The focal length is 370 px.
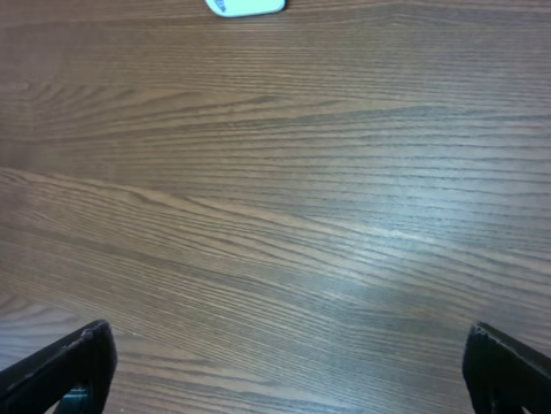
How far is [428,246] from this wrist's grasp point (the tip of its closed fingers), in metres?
0.270

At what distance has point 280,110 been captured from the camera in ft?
1.290

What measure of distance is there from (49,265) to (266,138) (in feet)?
1.062

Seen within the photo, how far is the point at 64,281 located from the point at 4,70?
13.07 inches

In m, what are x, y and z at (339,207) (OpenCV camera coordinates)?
(0.062, 0.000, 0.361)

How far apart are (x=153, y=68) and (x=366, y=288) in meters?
0.357

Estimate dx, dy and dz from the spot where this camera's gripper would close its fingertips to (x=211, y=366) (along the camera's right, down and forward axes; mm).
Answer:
(-69, 130, 292)

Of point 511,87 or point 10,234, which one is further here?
point 10,234

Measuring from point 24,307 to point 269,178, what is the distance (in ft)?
1.200

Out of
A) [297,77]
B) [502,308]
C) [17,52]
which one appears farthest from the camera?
[17,52]

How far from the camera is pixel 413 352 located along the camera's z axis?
32.4 cm

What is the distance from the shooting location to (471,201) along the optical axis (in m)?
0.322

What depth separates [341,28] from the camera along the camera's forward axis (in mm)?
381

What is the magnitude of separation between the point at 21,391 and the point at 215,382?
0.352m

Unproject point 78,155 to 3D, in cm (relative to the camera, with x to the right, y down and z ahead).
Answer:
(-25.2, -6.6, 48.3)

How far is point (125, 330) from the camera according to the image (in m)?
0.428

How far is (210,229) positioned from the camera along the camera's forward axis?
1.331 feet

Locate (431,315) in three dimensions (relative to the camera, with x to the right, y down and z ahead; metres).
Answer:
(0.137, 0.095, 0.322)

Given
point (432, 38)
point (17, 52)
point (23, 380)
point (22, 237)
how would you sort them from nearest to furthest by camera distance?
point (23, 380)
point (432, 38)
point (22, 237)
point (17, 52)

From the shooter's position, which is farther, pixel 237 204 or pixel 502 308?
pixel 237 204

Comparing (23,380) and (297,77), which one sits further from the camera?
(297,77)

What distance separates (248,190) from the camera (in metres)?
0.396

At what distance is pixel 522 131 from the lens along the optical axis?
12.34 inches

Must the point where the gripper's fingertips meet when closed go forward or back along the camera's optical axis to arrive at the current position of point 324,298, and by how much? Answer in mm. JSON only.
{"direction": "forward", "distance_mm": 261}

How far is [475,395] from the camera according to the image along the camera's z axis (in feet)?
0.285

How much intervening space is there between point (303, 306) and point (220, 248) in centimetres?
10.6

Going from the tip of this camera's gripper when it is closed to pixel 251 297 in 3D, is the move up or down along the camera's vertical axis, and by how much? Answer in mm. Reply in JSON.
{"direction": "down", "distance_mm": 57}
